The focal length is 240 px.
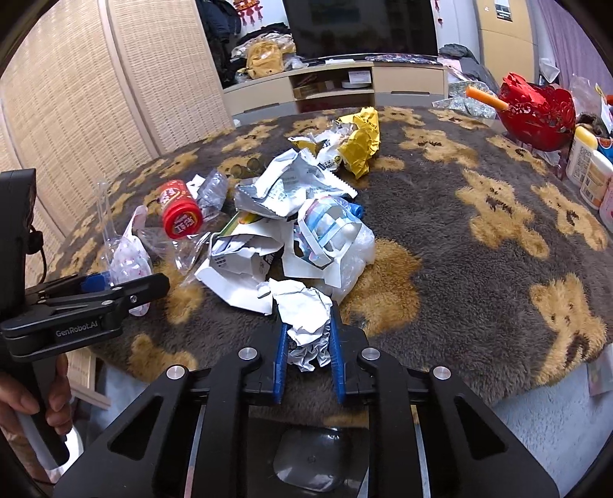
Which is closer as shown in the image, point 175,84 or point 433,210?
point 433,210

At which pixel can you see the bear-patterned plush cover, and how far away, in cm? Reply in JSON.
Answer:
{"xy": [479, 245], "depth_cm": 14.8}

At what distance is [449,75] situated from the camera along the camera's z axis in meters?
1.019

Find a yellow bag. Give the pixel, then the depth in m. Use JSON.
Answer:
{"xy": [360, 146], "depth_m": 0.211}

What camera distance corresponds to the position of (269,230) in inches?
5.55

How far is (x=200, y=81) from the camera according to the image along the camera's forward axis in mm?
766

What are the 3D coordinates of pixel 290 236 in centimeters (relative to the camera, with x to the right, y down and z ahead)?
(-0.9, -0.9, 13.7)

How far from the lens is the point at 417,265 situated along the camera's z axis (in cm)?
15.2

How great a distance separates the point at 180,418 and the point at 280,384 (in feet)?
0.112

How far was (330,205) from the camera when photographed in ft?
0.431

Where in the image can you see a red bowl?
[536, 111]

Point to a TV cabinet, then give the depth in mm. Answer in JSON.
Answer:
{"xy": [333, 84], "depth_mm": 1299}

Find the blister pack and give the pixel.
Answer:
(128, 257)

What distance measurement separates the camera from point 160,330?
15.8 centimetres

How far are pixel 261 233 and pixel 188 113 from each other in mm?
959

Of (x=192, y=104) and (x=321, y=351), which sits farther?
(x=192, y=104)

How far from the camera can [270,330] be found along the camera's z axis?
9.3cm

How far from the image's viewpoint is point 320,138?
23.6cm

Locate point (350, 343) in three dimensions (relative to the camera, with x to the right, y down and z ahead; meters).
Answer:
(0.017, 0.035, 0.085)

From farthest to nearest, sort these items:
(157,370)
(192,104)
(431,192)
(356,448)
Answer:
(192,104) → (431,192) → (157,370) → (356,448)

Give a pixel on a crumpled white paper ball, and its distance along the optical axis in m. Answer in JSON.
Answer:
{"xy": [305, 318], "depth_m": 0.110}

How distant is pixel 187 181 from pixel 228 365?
1.166 ft

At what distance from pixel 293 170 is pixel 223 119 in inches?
42.75
